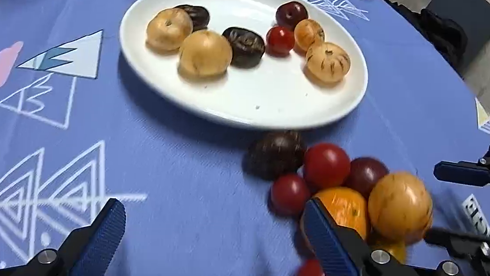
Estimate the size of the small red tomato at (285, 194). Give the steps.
Real size ≈ 2.6 cm
Edges: (270, 194), (310, 194)
Size in pixels = 310 - 270 = 40 px
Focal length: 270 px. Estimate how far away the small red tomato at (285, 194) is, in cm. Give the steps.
Distance from the camera = focal length × real size / size in pixels = 270 × 2.6 / 40 = 17.6 cm
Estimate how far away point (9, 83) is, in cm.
22.6
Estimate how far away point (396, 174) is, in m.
0.132
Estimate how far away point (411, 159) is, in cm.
22.0
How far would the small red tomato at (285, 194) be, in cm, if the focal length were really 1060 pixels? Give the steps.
Distance from the camera = focal length × real size / size in pixels = 1060 × 2.6 / 40 = 68.9 cm
